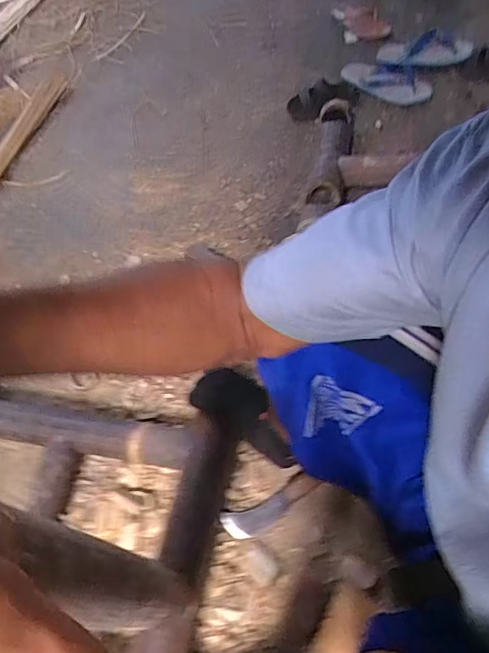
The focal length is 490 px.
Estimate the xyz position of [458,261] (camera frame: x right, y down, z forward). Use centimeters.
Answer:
(11.2, -3.4, 25.4)

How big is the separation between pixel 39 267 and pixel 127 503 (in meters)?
0.62

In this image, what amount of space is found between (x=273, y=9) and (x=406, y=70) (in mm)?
530

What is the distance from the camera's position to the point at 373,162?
1.05 meters

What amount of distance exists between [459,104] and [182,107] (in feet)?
2.44

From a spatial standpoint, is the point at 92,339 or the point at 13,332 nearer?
the point at 13,332

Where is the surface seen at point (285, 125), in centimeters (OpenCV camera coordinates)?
(11.0, -53.7, 129.4)

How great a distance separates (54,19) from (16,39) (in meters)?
0.15

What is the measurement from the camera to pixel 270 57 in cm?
142.1

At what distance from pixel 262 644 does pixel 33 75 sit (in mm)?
1795

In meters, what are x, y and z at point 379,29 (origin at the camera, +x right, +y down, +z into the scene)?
(0.385, -0.851, 1.389)

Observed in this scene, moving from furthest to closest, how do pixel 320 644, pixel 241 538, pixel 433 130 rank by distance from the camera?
pixel 433 130 > pixel 241 538 > pixel 320 644

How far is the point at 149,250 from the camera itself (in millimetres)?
1133

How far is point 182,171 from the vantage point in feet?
4.11

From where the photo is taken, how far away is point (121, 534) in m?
0.80

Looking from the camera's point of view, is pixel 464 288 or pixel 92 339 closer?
pixel 464 288

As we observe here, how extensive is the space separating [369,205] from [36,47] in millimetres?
1784

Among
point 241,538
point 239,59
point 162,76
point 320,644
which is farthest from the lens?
point 162,76

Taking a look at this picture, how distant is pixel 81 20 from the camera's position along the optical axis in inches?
63.57

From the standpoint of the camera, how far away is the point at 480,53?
3.973 ft

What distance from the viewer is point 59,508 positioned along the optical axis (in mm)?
811

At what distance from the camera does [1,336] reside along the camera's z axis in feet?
0.80

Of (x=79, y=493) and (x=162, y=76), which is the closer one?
(x=79, y=493)
